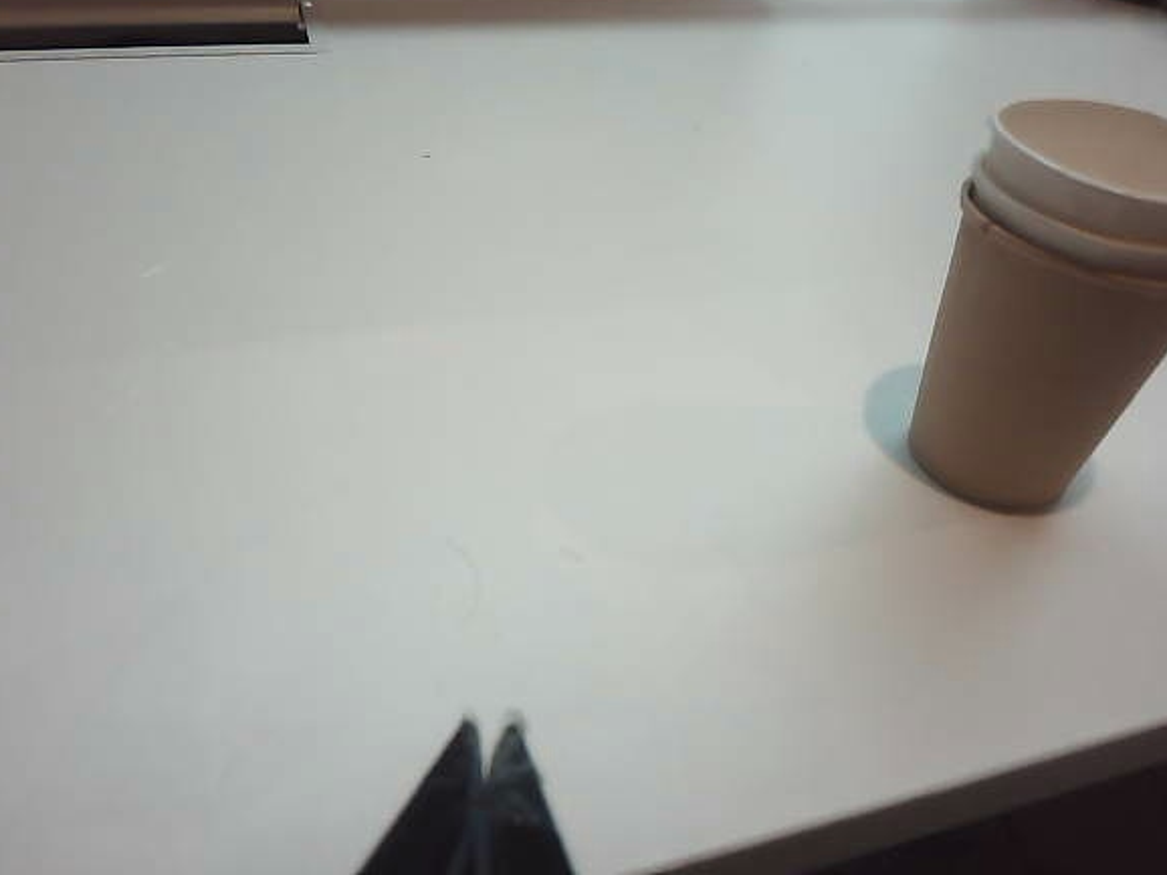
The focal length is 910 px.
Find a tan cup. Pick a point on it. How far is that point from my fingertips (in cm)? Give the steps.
Where the fingertips would meet: pixel (487, 760), depth ≈ 9.5 cm
Tan cup: pixel (1058, 314), depth ≈ 25.4 cm
Forward = object depth - fingertip depth = 25.4 - 9.5 = 15.9 cm
Right of the fingertips ≈ 14.2 cm
Down from the fingertips ≈ -5.9 cm
Total distance = sqrt(forward^2 + right^2 + down^2) = sqrt(15.9^2 + 14.2^2 + (-5.9)^2) = 22.1 cm
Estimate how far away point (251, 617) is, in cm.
25.0
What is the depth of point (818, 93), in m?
0.611
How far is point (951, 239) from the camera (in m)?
0.457
